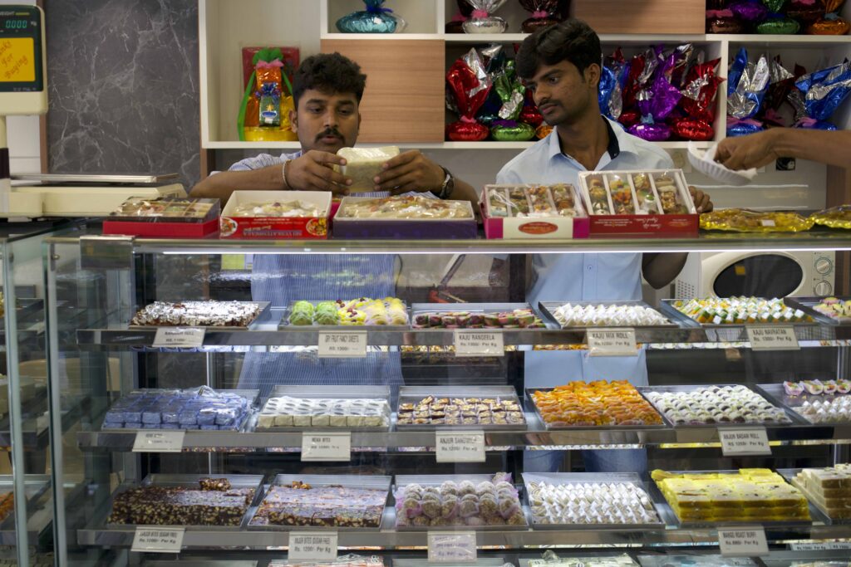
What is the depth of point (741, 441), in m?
2.291
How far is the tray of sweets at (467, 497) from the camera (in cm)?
235.5
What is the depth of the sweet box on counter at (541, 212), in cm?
227.5
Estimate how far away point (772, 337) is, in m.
2.256
